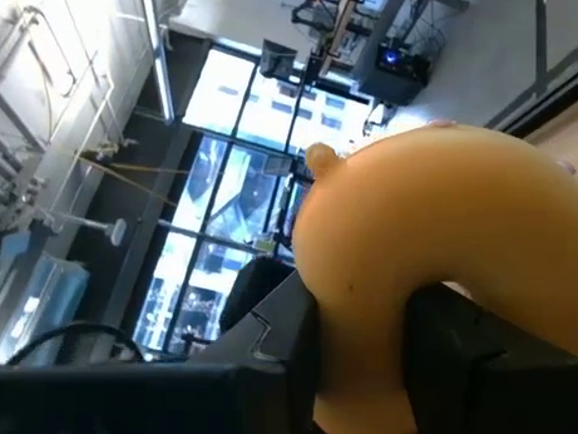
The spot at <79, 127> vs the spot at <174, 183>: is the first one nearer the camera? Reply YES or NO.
YES.

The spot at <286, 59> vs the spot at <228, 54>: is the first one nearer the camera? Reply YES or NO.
YES.

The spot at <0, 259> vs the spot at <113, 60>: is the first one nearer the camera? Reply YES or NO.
YES.

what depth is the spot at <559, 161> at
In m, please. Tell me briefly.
0.39 m.

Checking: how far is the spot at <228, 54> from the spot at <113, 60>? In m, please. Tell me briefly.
That's roughly 1.26 m.

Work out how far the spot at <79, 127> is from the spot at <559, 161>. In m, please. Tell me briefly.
Estimated: 3.85 m.

